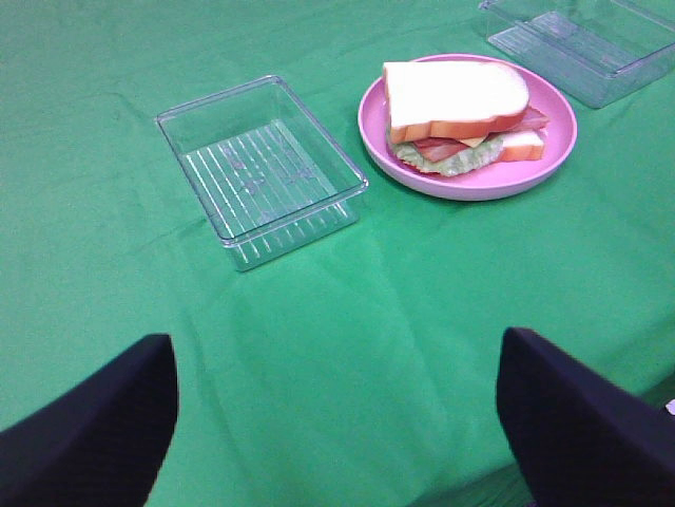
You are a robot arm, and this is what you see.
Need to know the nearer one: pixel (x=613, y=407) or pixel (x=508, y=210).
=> pixel (x=613, y=407)
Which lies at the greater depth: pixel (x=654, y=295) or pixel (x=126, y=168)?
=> pixel (x=126, y=168)
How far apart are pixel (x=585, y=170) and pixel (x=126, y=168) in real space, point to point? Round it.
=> approximately 18 inches
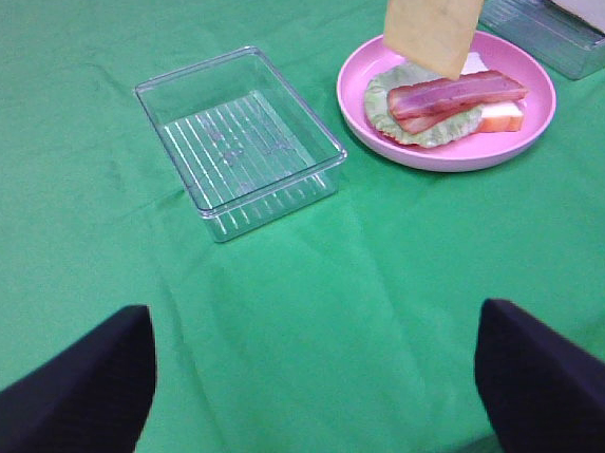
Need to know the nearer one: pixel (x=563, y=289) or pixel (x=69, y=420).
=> pixel (x=69, y=420)
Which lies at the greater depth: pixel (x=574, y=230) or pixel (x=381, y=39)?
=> pixel (x=381, y=39)
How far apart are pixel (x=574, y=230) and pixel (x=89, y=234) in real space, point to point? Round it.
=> approximately 16 inches
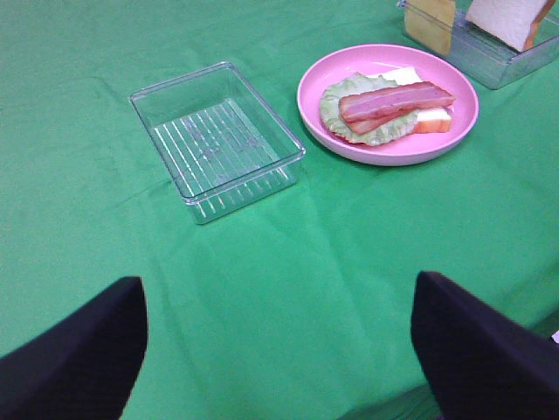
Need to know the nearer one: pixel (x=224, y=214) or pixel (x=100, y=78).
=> pixel (x=224, y=214)
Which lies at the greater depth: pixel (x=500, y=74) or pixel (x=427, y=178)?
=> pixel (x=500, y=74)
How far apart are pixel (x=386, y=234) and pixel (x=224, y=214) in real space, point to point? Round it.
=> approximately 6 inches
